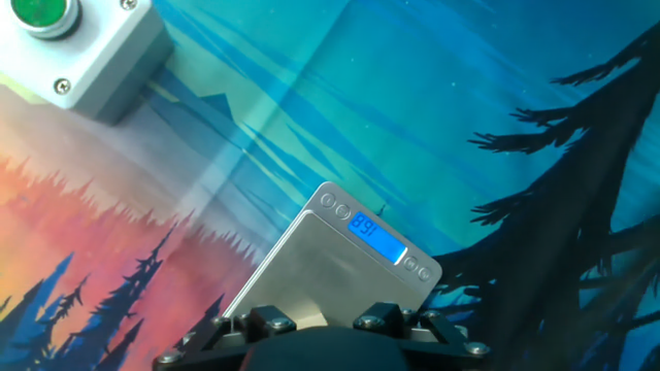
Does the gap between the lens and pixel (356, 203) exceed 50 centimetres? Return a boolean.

False

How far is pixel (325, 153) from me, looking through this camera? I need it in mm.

313 millimetres.

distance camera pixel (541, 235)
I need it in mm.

336 millimetres.

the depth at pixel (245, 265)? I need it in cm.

30.4 centimetres.

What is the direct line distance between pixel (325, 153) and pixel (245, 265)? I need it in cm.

9.1 centimetres.

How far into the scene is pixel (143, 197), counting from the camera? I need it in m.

0.294 metres.

